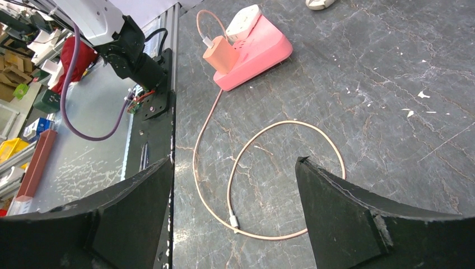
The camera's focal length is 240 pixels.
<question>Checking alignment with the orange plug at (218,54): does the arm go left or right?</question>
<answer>left</answer>
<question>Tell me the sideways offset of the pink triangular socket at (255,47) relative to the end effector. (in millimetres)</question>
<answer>right 30</answer>
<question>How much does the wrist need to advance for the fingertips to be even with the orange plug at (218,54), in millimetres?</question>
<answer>244</answer>
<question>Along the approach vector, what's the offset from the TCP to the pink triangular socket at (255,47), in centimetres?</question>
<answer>25.6</answer>
